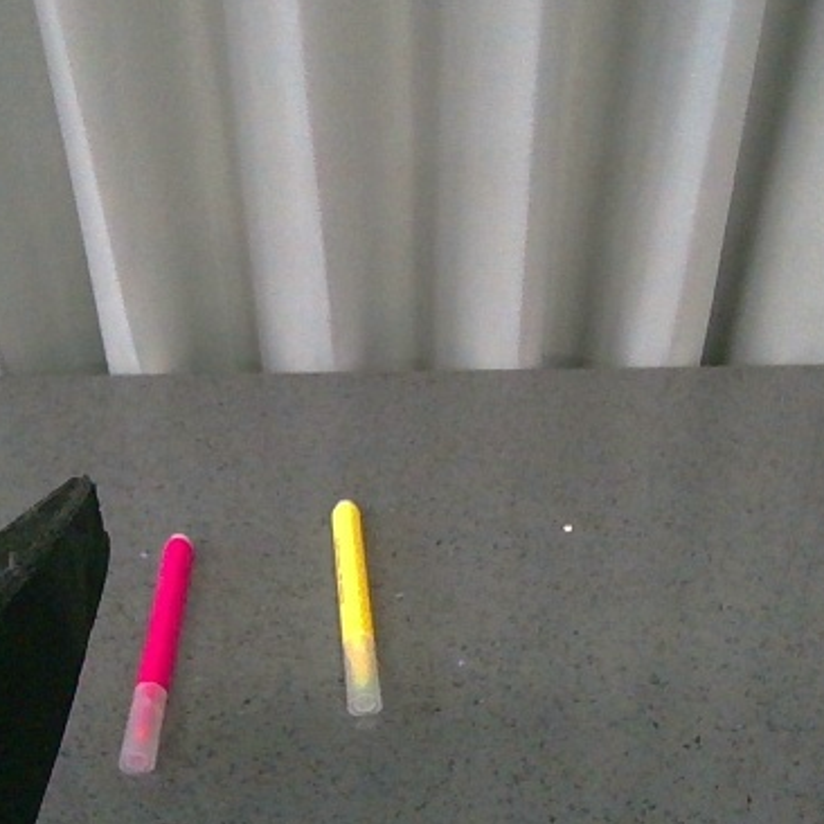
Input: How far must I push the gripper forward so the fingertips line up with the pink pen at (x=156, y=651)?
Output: 8.3 inches.
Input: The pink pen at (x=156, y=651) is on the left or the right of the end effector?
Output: Left.
